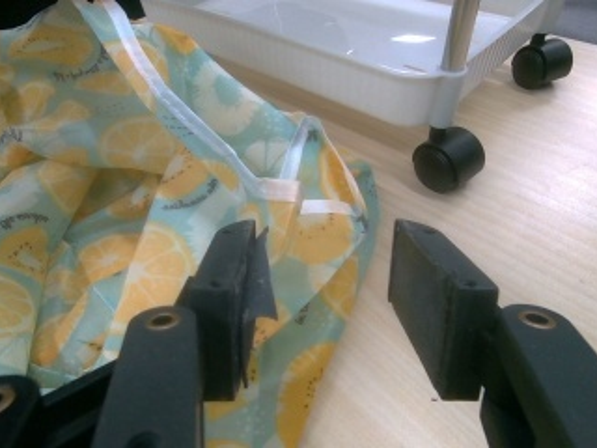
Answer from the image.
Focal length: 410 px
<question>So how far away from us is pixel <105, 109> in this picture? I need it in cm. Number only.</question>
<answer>23.3</answer>
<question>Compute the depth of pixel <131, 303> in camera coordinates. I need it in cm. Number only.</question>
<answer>15.4</answer>
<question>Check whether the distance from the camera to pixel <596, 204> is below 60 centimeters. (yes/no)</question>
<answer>Yes</answer>
